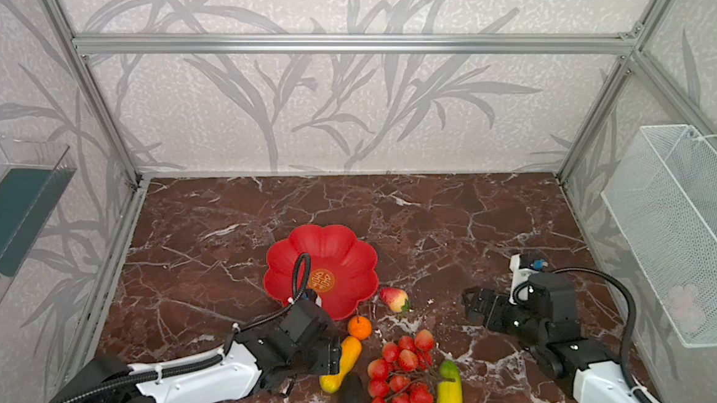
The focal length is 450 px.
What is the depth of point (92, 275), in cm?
108.1
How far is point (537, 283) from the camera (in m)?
0.676
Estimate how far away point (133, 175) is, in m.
1.243
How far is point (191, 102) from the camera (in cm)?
110.1
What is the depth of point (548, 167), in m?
1.270
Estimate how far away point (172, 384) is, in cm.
49.5
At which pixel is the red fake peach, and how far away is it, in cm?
(397, 299), 94.9 cm
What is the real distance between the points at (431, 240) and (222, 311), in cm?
51.8
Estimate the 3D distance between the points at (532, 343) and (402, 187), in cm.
59.5
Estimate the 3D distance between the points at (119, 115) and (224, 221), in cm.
36.6
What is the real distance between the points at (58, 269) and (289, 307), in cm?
56.8
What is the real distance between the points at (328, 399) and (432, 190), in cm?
61.3
